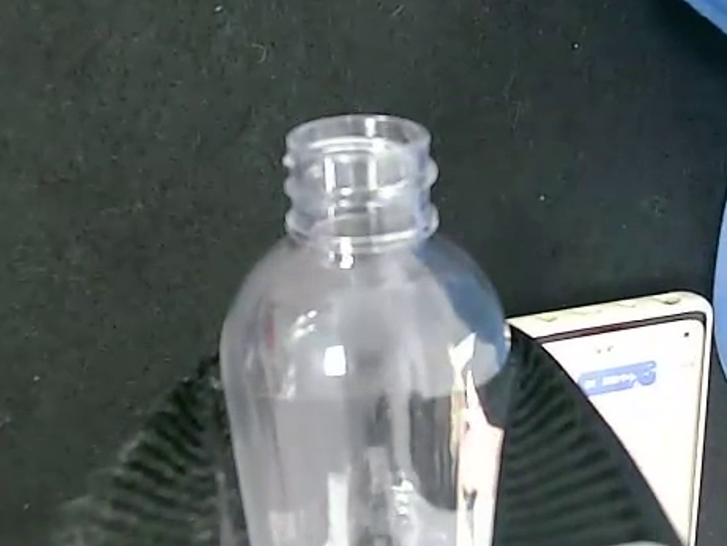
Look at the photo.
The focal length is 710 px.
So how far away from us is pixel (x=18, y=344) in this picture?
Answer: ~16.3 cm
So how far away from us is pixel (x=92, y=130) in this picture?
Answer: ~15.3 cm
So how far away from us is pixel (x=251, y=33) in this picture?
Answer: ~15.3 cm
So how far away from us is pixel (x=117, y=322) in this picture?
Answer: ~16.5 cm
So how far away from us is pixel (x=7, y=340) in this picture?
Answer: ~16.2 cm
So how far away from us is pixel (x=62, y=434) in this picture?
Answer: ~17.0 cm
